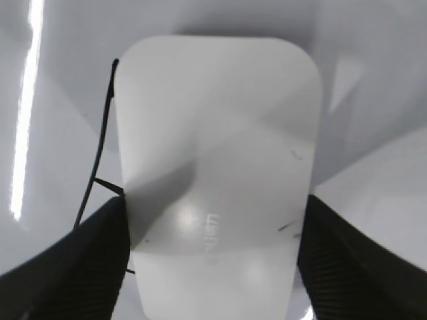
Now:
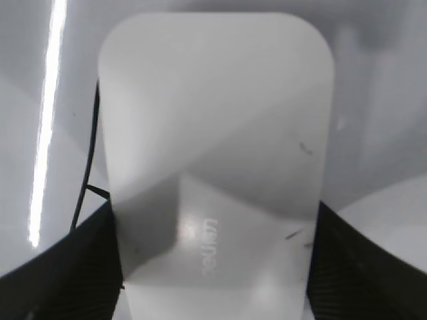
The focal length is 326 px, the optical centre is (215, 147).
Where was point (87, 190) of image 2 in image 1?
[94, 183]
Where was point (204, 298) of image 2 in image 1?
[206, 280]
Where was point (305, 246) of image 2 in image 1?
[295, 236]
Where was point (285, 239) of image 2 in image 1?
[277, 230]
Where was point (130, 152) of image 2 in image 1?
[146, 156]
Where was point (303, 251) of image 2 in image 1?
[292, 240]
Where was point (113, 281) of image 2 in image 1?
on the gripper
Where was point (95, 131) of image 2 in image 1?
[103, 130]
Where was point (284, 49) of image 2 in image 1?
[284, 72]
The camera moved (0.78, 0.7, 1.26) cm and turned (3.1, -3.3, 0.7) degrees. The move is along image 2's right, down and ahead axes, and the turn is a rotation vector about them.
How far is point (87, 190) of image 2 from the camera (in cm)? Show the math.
Same point in image 1: (94, 183)
Lens distortion: small
Corrected for the turn = (94, 183) rotated by (-3.1, 3.3, -0.7) degrees = (115, 201)
Parallax in x = 115 - 87 = 28 px
Pixels from centre = 115 - 215 = -100 px
Depth = (focal length × move right - pixels from centre × move ahead) / parallax = (326 × 0.78 - (-100) × 1.26) / 28 = (254.28 - (-126)) / 28 = 380.28 / 28 = 13.6 cm
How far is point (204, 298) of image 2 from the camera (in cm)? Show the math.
Same point in image 1: (206, 280)
Lens distortion: small
Corrected for the turn = (206, 280) rotated by (-3.1, 3.3, -0.7) degrees = (227, 301)
Parallax in x = 227 - 204 = 23 px
Pixels from centre = 227 - 215 = 12 px
Depth = (focal length × move right - pixels from centre × move ahead) / parallax = (326 × 0.78 - 12 × 1.26) / 23 = (254.28 - 15.12) / 23 = 239.16 / 23 = 10.4 cm
